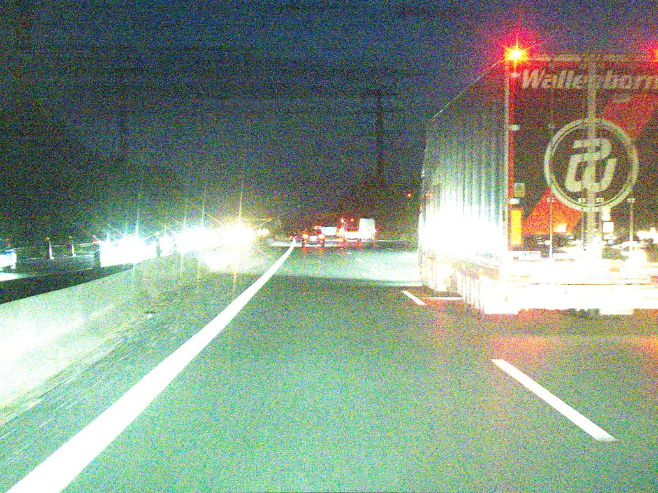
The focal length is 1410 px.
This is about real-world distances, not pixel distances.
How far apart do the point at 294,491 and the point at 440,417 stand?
3.61 m

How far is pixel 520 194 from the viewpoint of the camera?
1955 cm

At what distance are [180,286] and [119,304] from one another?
45.4ft

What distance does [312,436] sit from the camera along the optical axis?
10.4m

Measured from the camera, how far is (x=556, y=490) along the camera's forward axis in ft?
27.4

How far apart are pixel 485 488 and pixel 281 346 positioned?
10284 millimetres

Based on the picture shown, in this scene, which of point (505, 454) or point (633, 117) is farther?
point (633, 117)

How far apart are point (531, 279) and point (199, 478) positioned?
36.2 feet

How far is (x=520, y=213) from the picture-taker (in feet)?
63.6

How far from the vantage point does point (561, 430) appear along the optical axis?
10.9 meters

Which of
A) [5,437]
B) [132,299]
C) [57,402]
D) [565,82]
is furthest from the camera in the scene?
[132,299]

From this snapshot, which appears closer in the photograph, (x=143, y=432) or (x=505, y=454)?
(x=505, y=454)

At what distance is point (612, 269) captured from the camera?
1900cm

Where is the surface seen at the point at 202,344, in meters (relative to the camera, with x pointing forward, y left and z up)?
(18.67, 1.68, -1.30)

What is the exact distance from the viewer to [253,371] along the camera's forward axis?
15166mm

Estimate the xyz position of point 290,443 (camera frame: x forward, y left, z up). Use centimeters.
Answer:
(1009, 27, -140)

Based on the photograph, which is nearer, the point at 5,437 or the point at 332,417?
the point at 5,437

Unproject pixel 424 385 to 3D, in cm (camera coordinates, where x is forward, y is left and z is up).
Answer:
(1409, -95, -138)

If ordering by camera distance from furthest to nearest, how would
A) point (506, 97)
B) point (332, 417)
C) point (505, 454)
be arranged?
point (506, 97) → point (332, 417) → point (505, 454)

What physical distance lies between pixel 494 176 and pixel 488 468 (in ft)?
46.1

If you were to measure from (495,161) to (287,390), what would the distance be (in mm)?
9981

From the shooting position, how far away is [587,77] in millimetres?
19001

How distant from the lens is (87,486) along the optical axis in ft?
27.4
